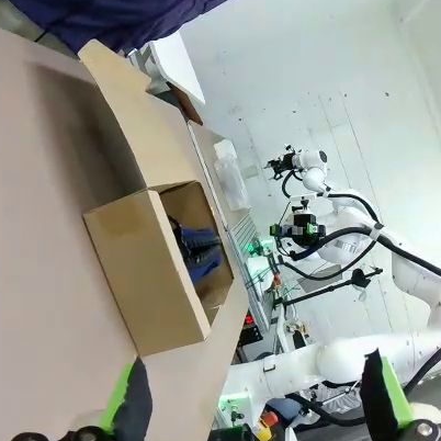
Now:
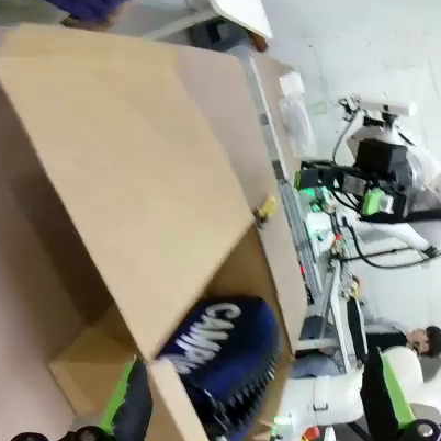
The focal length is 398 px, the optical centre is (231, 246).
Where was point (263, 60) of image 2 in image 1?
[199, 128]
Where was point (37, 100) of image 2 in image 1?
[98, 73]
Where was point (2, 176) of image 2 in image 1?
[64, 120]
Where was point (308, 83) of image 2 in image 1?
[240, 151]
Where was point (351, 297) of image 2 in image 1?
[297, 331]
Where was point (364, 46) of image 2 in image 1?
[289, 114]
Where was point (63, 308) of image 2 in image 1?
[91, 194]
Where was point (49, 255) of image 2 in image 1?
[85, 166]
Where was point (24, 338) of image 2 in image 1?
[74, 196]
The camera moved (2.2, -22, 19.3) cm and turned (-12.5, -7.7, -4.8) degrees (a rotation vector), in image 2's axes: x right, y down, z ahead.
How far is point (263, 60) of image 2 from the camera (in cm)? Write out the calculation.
Same point in image 1: (199, 128)
Lens distortion: too large to triangulate
Depth: about 173.6 cm
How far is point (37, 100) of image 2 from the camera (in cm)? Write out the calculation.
Same point in image 1: (98, 73)
Lens distortion: too large to triangulate
Depth: about 18.2 cm
